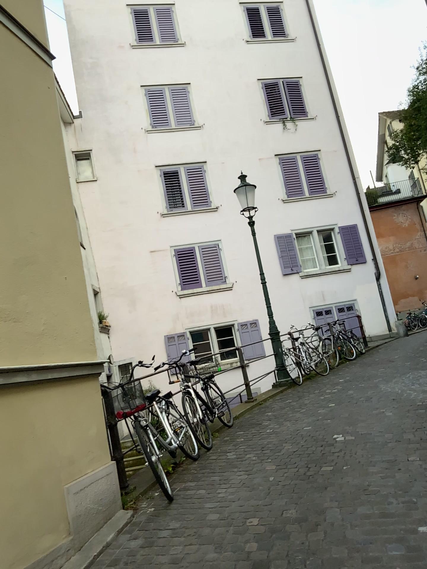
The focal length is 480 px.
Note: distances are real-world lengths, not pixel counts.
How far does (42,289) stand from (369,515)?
2.72 metres

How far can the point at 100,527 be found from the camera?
3436 mm

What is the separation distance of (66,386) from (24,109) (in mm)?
2252

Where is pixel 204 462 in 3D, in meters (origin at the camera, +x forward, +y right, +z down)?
(4.81, -0.10, 1.82)

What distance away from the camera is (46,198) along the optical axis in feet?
12.6

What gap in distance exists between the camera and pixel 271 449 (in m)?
4.88

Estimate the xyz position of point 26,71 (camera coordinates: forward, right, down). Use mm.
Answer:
(3980, -1572, -1775)

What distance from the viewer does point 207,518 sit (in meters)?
3.43

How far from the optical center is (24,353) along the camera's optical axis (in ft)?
10.4

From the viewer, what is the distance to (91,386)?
3.90 meters

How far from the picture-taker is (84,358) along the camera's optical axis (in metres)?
3.89

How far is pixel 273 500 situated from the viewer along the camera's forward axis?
11.6 feet

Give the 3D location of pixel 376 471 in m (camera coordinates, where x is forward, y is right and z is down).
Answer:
(3.75, 1.28, 1.49)

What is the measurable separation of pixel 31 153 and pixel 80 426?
2183mm

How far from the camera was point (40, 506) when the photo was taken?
9.71 ft

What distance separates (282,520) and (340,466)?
993 millimetres
